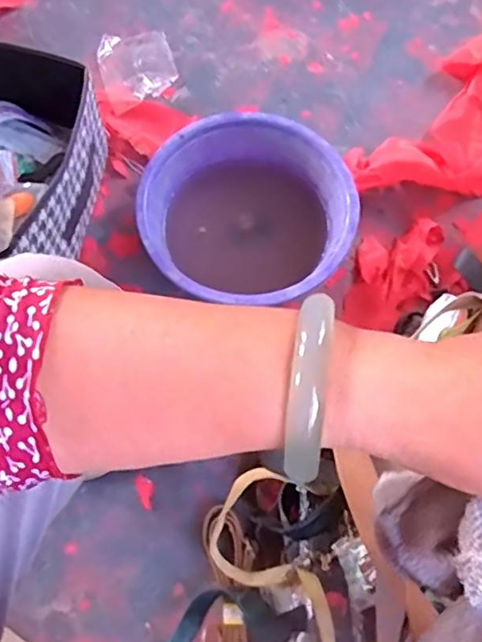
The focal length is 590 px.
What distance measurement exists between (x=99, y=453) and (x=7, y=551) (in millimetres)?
183

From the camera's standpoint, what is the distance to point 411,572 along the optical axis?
0.25 meters

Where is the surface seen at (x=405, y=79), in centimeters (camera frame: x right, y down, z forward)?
(28.2, -41.6, 100.6)

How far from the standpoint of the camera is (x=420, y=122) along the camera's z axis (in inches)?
37.43

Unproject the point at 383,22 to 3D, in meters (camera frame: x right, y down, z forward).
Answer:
(0.258, -0.540, 1.052)

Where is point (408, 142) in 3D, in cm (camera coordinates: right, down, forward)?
(25.5, -27.4, 90.0)

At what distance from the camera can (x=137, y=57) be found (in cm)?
99.6

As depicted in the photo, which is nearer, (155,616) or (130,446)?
(130,446)

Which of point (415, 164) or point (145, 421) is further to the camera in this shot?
point (415, 164)

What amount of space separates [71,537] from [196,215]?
460mm

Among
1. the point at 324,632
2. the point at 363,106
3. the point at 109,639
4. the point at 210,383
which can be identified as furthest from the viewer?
the point at 363,106

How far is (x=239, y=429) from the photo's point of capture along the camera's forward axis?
0.23 meters

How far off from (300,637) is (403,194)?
25.14 inches

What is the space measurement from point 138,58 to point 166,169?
0.30 meters

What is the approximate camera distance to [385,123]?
37.56 inches

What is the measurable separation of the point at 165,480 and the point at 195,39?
752 mm

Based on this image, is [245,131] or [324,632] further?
[245,131]

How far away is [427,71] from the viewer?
3.330ft

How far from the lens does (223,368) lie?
0.741 feet

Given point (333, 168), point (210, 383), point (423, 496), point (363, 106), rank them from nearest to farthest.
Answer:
point (210, 383) < point (423, 496) < point (333, 168) < point (363, 106)

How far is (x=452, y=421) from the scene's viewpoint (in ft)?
0.67

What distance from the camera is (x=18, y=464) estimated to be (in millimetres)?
254

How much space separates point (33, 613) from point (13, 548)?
1.340ft
